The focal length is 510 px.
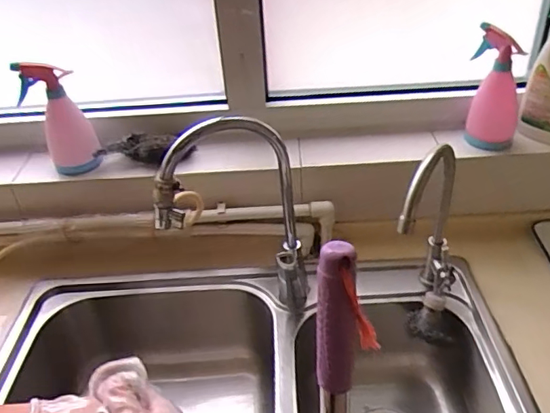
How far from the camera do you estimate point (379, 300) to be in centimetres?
86.4

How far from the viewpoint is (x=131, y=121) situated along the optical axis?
0.935 meters

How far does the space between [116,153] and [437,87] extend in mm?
608

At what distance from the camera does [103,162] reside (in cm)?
89.9

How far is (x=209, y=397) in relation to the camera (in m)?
0.957

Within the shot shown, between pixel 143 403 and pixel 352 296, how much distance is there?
212 mm

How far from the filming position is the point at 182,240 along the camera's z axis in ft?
3.015

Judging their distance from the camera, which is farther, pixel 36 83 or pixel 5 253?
pixel 5 253

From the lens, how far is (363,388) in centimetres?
90.3

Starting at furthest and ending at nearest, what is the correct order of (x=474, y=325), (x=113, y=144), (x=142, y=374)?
(x=113, y=144)
(x=474, y=325)
(x=142, y=374)

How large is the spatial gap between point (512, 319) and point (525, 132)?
334mm

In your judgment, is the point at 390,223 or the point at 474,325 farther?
the point at 390,223

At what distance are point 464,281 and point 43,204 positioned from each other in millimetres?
739

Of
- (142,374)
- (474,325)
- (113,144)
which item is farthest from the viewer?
(113,144)

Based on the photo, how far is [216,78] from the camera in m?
1.602

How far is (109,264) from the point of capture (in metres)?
0.933

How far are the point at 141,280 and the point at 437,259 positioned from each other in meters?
0.509

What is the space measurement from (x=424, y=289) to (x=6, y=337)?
0.686 meters

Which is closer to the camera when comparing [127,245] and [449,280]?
[449,280]

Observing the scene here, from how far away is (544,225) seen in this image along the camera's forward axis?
92.5 cm

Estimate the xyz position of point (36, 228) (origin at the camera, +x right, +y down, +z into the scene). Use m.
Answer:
(-0.416, 0.038, 0.908)

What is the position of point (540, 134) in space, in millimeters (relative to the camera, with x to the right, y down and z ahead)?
(473, -129, 892)

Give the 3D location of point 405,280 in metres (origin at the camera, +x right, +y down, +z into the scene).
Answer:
(0.225, 0.126, 0.880)
